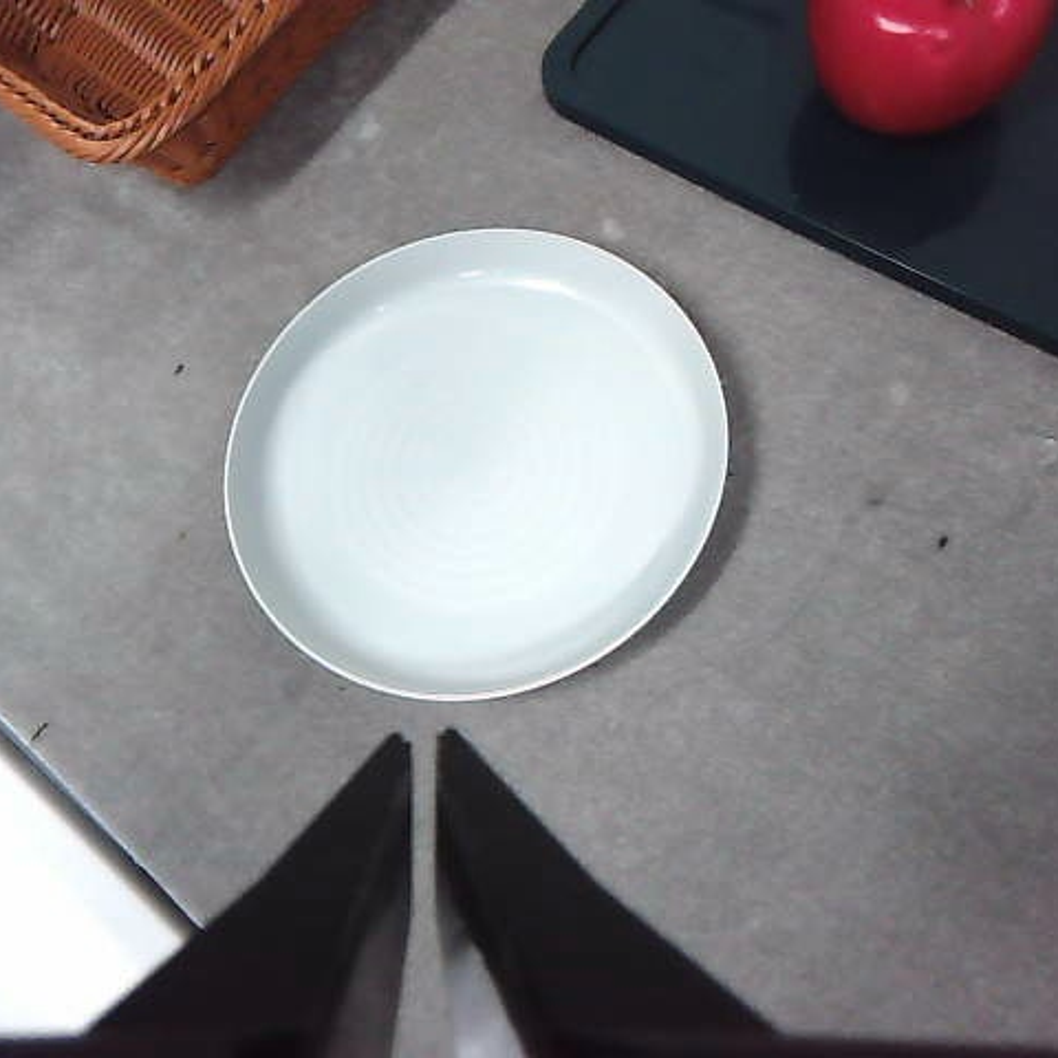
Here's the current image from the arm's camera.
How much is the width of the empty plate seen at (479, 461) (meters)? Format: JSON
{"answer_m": 0.185}
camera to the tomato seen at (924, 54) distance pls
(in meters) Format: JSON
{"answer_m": 0.325}
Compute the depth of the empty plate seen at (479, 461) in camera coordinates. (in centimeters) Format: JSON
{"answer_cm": 37.3}
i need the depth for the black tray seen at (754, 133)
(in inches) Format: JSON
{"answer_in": 15.3}
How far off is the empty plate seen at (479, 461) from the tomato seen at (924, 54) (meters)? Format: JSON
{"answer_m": 0.198}
